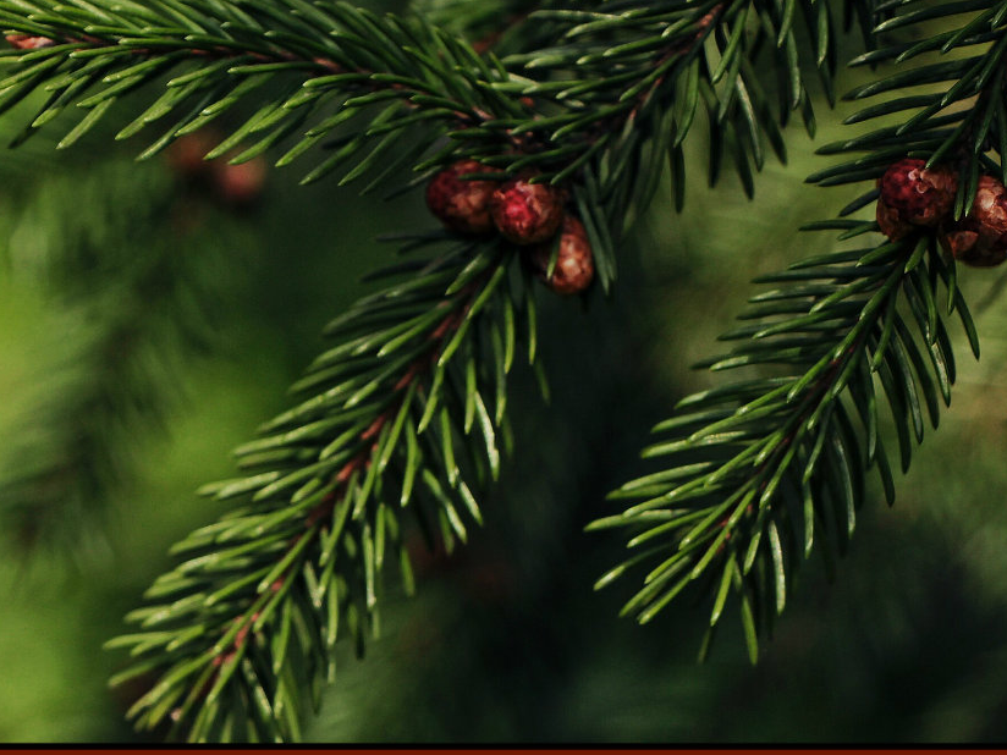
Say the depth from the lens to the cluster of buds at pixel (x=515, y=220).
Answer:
The cluster of buds at pixel (x=515, y=220) lies at roughly 20.9 cm from the camera.
